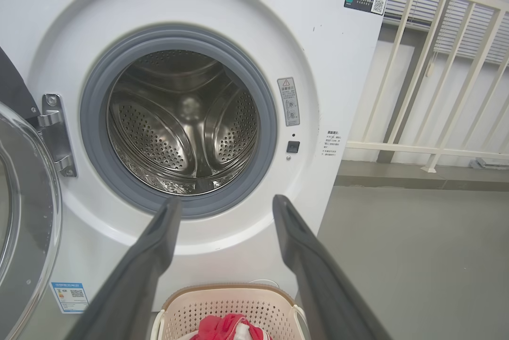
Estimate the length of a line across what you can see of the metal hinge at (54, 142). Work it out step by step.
Actual size ≈ 12.8 cm
Opposite edges: (44, 94), (61, 174)
Size in pixels = √((61 - 44)² + (174 - 94)²) = 82 px
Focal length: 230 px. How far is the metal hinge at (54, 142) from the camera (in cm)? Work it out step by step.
Depth = focal length × actual size / size in pixels = 230 × 12.8 / 82 = 35.9 cm
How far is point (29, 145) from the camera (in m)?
0.227
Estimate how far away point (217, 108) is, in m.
0.718
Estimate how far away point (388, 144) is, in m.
1.473
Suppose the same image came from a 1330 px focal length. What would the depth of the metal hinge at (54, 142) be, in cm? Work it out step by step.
Depth = focal length × actual size / size in pixels = 1330 × 12.8 / 82 = 207.6 cm
